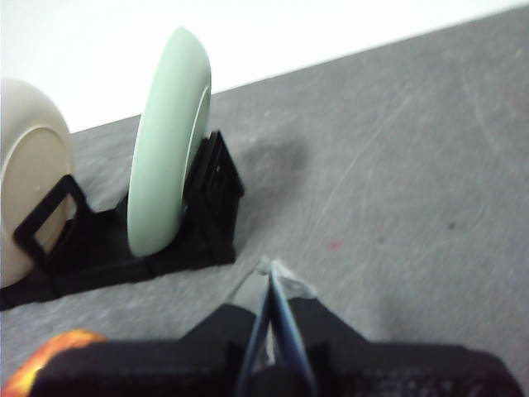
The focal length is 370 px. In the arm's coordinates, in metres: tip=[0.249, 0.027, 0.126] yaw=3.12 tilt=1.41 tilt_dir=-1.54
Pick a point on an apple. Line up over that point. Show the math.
Apple: at (25, 375)
Where the gripper would land: below the image
Error right in the image ≈ -0.158 m
Error up in the image ≈ 0.024 m
Image right, in the arm's axes = (cos(yaw), sin(yaw)) = (cos(3.12), sin(3.12)) = (-1.000, 0.022)
Image up, in the arm's axes = (-sin(yaw), cos(yaw)) = (-0.022, -1.000)
Move = error right × image right + error up × image up = -0.158 × (-1.000, 0.022) + 0.024 × (-0.022, -1.000) = (0.157, -0.027) m
Target = tip + move = (0.249, 0.027) + (0.157, -0.027) = (0.406, 0.000) m
Distance to move = √(0.157² + (-0.027)²) = 0.159 m
Lined up already (within 0.02 m)? 0.159 ≥ 0.02, so no
